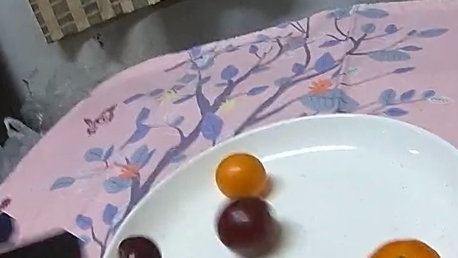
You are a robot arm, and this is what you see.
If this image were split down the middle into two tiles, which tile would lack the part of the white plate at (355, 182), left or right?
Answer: left
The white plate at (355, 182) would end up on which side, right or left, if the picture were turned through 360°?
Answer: right
